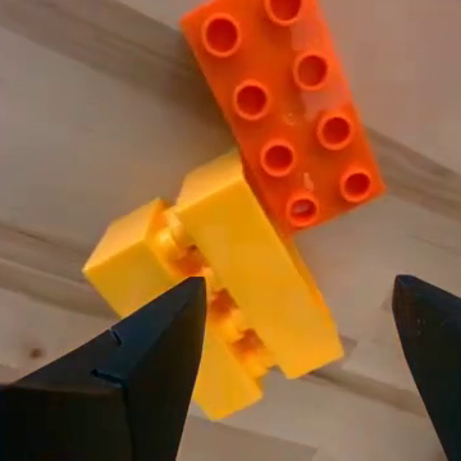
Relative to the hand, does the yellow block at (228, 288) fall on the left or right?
left
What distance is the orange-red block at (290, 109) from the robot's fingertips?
roughly 49 millimeters
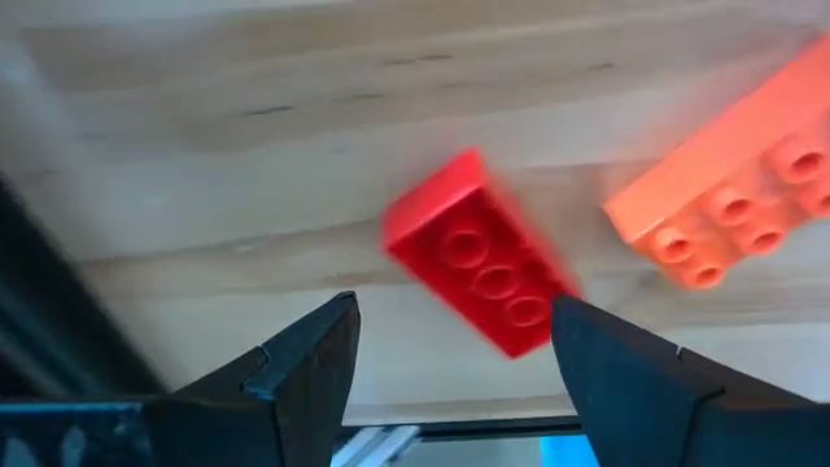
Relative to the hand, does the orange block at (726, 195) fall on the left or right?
right
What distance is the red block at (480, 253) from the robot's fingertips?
roughly 16 millimeters
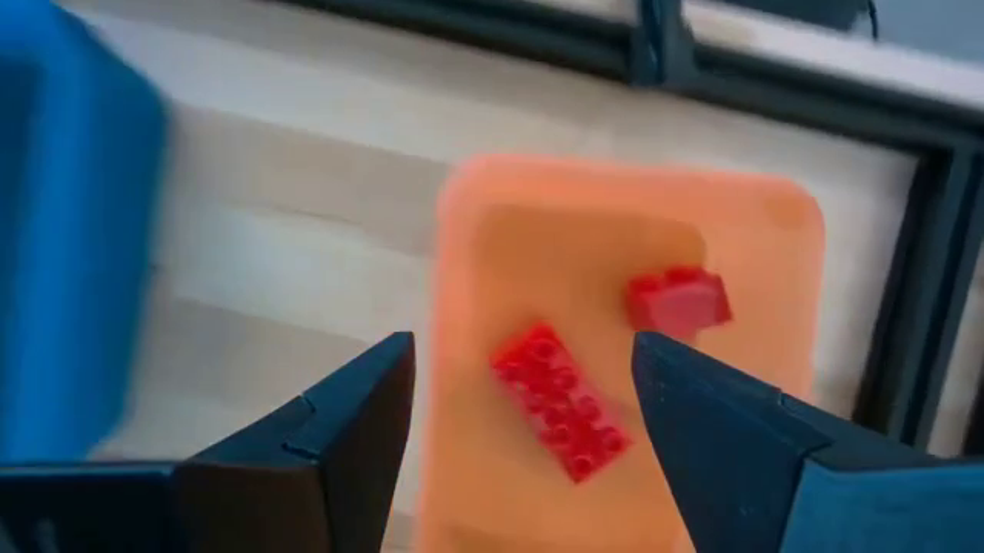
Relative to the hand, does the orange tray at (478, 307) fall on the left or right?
left
